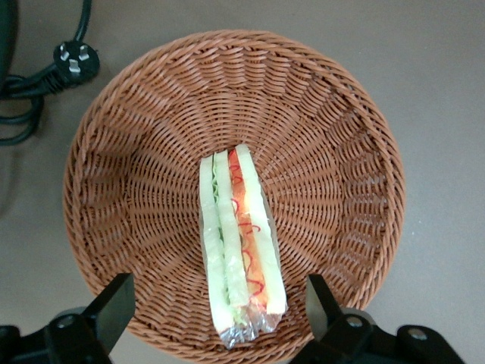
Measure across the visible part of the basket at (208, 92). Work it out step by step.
True size ≈ 29.1 cm
Edge pixels: (92, 291), (372, 100)
Size in pixels = √((372 − 92)² + (291 − 100)²) = 339 px
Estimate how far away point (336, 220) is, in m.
0.291
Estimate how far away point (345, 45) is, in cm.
28.9
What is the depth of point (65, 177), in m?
0.247
